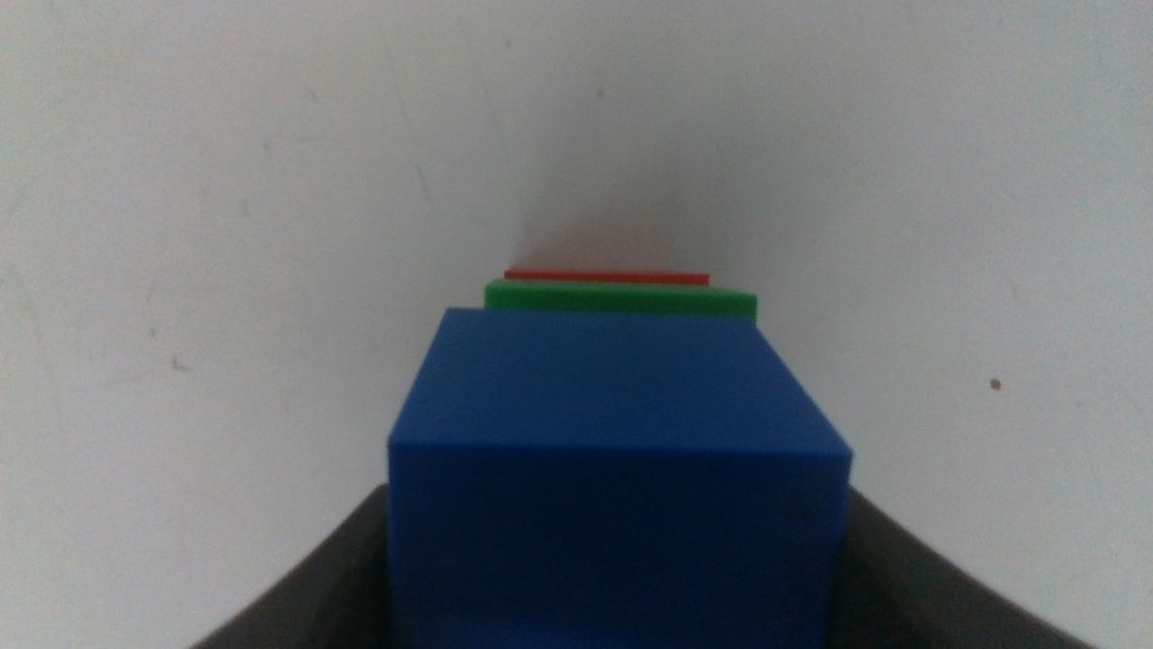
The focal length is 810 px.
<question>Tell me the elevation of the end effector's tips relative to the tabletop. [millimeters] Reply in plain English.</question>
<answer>To bring its tips level with the tabletop, the hand must descend 124 millimeters.</answer>
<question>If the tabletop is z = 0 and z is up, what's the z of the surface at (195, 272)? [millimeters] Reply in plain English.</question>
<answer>Relative to the tabletop, the height of the surface at (195, 272) is 0 millimeters.</answer>
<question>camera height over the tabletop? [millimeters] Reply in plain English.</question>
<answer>The lens's height over the tabletop is 239 millimeters.</answer>
